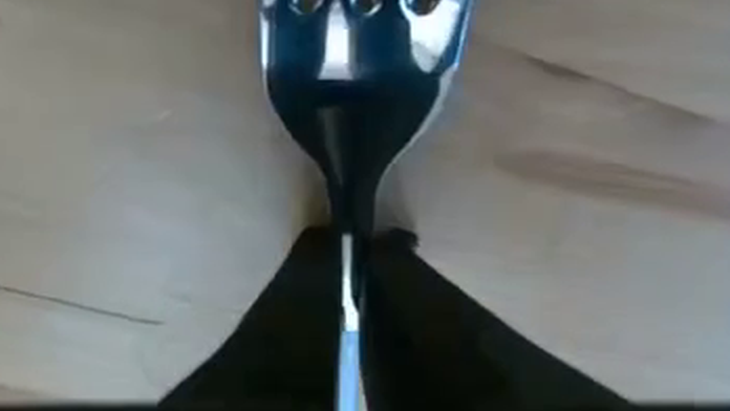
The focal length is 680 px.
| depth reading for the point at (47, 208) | 3.6 inches |
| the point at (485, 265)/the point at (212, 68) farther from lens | the point at (485, 265) |
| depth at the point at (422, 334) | 2.9 inches |
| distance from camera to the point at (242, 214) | 3.7 inches |
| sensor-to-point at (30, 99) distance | 3.2 inches |
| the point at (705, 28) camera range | 3.4 inches |
